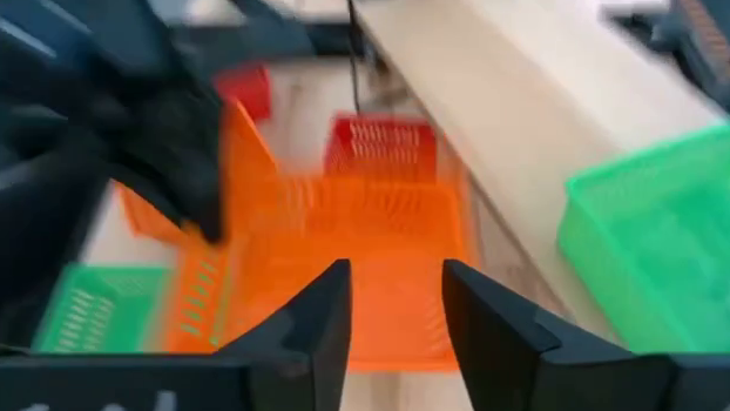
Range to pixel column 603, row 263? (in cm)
About 19.4 cm from the camera.
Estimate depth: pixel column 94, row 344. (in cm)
About 34.2 cm from the camera.
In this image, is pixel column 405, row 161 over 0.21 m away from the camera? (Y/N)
Y
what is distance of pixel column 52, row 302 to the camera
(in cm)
Its depth is about 37.7 cm.
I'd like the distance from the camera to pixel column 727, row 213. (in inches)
About 9.7 in.
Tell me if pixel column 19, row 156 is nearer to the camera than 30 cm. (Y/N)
Y
